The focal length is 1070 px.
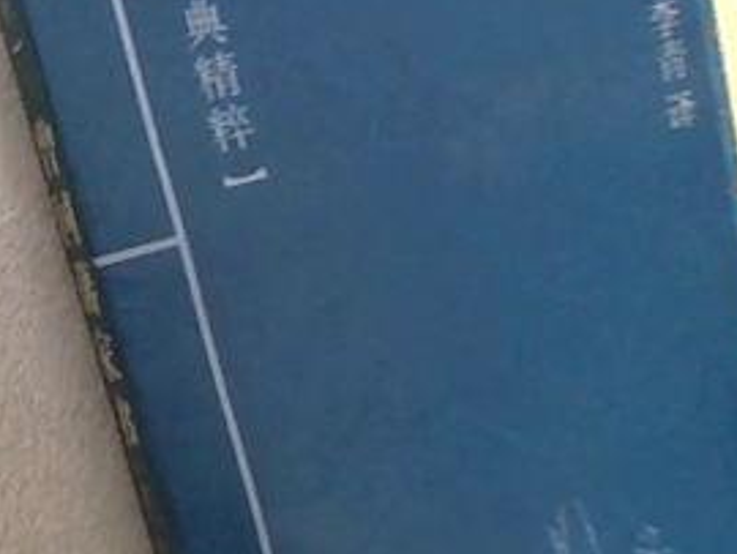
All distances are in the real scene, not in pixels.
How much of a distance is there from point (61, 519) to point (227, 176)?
0.127 ft

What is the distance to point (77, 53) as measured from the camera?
3.89 inches

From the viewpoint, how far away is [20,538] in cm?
10.2

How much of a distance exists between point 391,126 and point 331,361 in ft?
0.09

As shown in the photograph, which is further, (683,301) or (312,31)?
(683,301)

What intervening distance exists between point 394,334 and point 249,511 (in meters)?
0.03

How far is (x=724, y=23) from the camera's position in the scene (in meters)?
0.14

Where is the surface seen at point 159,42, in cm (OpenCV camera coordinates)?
(-2.0, -2.3, 10.3)

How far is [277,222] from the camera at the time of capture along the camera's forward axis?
0.361 feet

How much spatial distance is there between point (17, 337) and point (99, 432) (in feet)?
0.04

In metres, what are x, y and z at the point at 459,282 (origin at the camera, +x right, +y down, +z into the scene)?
(0.010, 0.001, 0.122)

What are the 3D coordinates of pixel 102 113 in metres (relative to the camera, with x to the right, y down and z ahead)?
(-0.025, -0.015, 0.100)

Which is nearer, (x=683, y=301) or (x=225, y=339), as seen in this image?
(x=225, y=339)

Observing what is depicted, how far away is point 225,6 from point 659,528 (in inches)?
3.28

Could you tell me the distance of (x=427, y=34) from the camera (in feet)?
0.39

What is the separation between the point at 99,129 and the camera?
0.10 meters

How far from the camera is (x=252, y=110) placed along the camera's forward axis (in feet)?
0.35

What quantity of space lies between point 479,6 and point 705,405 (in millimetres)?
59

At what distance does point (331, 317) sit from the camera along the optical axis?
0.11 m

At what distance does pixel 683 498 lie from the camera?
0.14 metres

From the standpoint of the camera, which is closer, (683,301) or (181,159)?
(181,159)
